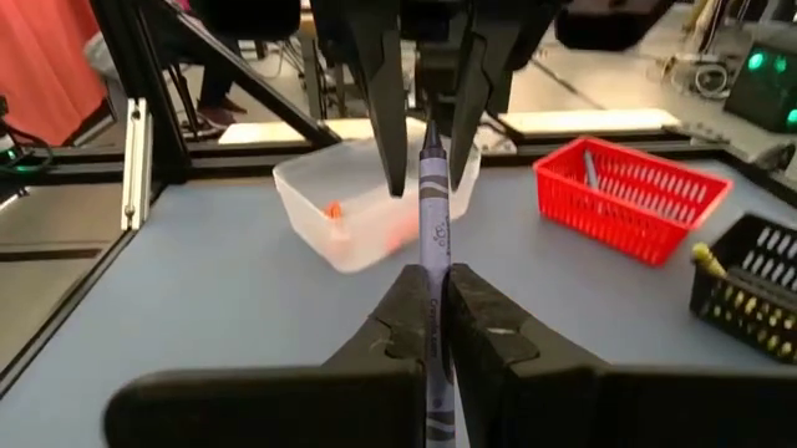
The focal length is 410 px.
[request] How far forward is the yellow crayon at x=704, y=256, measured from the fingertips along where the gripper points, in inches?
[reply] approximately 6.6 inches
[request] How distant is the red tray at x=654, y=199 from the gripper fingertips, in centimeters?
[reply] approximately 41.7 centimeters
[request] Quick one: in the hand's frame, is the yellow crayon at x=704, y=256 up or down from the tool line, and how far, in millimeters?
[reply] 69 millimeters down
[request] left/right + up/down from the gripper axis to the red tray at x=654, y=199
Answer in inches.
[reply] 10.3 inches right, 2.9 inches down
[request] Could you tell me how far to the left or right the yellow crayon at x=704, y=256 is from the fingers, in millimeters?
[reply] 208 millimeters right
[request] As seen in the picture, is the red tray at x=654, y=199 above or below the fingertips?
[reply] above
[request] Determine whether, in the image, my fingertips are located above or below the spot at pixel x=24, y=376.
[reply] above
